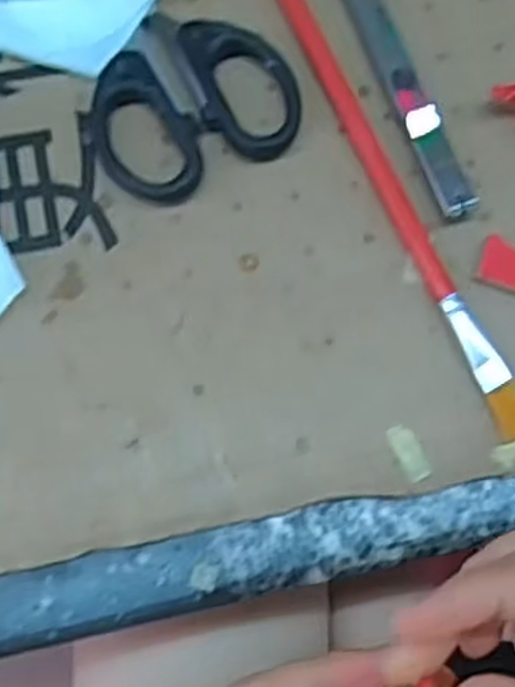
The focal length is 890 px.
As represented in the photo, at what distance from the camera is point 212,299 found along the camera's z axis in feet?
0.966

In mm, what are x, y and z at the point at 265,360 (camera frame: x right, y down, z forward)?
(3, 6, 288)

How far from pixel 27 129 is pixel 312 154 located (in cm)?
9.5

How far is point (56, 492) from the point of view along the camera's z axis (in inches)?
10.88

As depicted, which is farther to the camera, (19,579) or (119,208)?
(119,208)

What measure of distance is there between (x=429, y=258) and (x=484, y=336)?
0.032m

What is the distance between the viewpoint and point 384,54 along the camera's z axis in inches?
12.63

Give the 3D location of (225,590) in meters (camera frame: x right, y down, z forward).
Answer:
(-0.010, 0.078, 0.275)

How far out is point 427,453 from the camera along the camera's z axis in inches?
11.00

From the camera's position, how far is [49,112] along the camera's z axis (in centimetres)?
31.5

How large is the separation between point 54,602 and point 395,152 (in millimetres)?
183

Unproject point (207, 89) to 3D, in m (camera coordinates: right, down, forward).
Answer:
(-0.016, -0.082, 0.312)

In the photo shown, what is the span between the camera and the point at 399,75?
31.8 cm

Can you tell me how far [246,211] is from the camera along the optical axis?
304 mm

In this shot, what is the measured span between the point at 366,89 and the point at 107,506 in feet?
0.538

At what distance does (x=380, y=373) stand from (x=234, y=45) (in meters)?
0.120

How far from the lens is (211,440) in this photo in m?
0.281

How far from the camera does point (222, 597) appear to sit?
0.274 metres

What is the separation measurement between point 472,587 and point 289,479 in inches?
3.49
